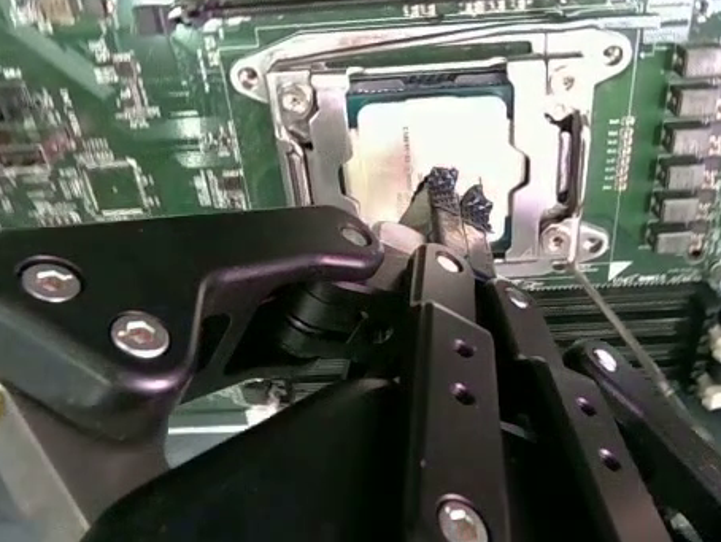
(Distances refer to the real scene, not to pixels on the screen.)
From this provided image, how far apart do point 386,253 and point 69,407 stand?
0.069 metres

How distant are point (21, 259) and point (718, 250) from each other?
18.4 centimetres

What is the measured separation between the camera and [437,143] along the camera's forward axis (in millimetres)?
164

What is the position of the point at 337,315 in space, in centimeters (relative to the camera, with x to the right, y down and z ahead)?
(-0.4, 0.8, 11.0)

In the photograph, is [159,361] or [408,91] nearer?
[159,361]

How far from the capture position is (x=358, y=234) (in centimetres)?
11.5

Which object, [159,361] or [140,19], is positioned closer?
[159,361]

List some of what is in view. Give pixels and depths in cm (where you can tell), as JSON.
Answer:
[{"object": "green board", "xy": [81, 123], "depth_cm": 17.7}, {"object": "cpu cover", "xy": [532, 123], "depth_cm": 15.9}, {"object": "thin metal rod", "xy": [640, 355]}]

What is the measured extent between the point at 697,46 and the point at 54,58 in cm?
16.4

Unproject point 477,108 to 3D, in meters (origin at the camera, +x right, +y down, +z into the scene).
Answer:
(0.030, -0.041, 0.158)

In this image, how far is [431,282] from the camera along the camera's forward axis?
0.113 meters

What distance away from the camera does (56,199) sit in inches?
7.49

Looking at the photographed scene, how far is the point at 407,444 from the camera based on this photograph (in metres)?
0.071

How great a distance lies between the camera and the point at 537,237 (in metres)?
0.177

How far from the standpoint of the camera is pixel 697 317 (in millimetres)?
186

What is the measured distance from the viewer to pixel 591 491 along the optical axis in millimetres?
75

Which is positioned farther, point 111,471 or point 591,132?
point 591,132

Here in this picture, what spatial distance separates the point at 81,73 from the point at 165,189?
3.7 centimetres
